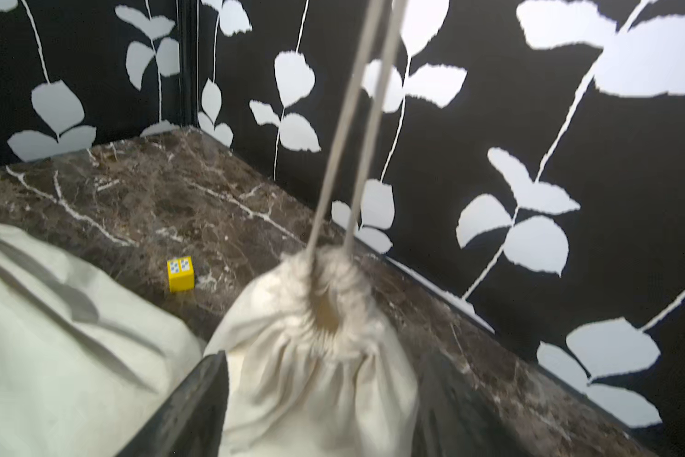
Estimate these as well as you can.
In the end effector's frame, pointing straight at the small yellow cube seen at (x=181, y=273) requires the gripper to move down.
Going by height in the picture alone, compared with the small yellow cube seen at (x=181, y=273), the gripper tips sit lower.
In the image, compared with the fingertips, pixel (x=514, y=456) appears lower.
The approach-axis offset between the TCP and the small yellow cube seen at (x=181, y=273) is 25cm.
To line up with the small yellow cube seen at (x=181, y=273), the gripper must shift left.
